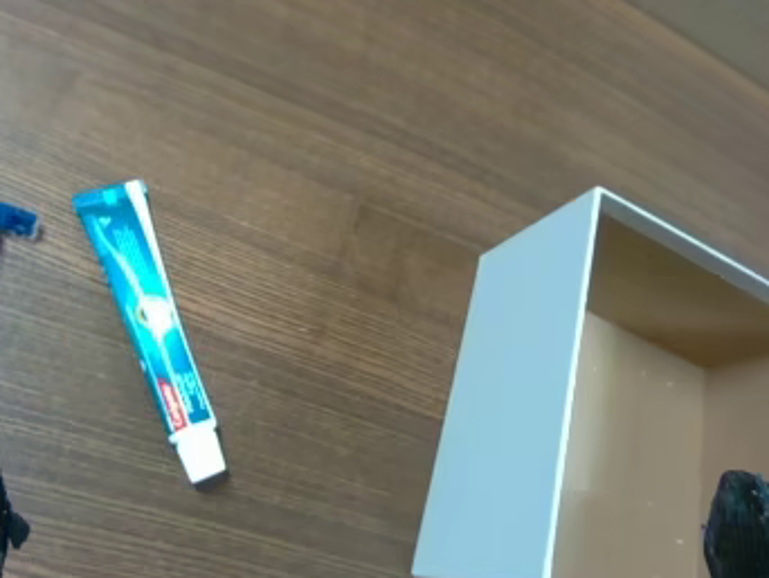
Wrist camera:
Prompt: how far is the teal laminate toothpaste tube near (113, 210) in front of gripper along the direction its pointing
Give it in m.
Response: 0.246

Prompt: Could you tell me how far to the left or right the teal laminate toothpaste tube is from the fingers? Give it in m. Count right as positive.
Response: -0.117

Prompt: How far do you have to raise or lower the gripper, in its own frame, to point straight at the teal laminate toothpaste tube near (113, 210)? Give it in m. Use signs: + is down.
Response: 0.063

